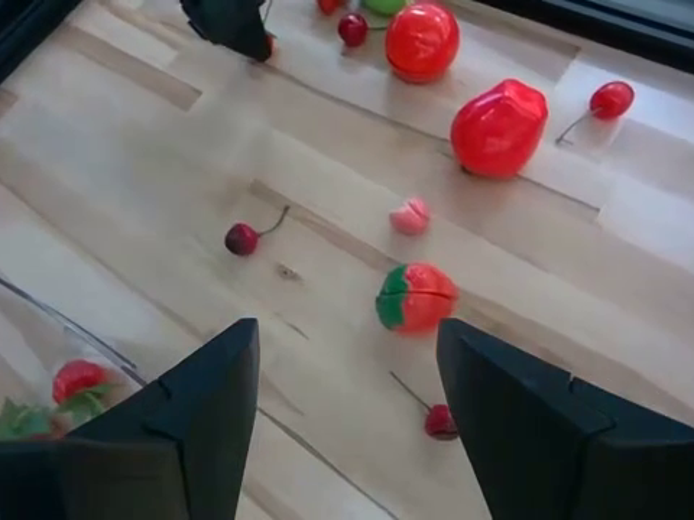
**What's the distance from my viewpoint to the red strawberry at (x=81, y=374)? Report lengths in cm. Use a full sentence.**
The distance between the lens and the red strawberry at (x=81, y=374) is 30.7 centimetres.

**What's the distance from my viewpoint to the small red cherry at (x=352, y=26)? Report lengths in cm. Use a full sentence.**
The distance between the lens and the small red cherry at (x=352, y=26) is 38.3 centimetres.

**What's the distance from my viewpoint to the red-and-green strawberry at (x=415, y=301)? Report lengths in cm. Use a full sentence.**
The distance between the lens and the red-and-green strawberry at (x=415, y=301) is 26.8 centimetres.

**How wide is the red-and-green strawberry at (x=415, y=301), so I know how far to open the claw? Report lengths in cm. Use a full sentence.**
To grasp the red-and-green strawberry at (x=415, y=301), the gripper must open about 4.2 centimetres.

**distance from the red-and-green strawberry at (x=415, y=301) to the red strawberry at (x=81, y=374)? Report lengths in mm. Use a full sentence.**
Taking depth into account, the red-and-green strawberry at (x=415, y=301) and the red strawberry at (x=81, y=374) are 220 millimetres apart.

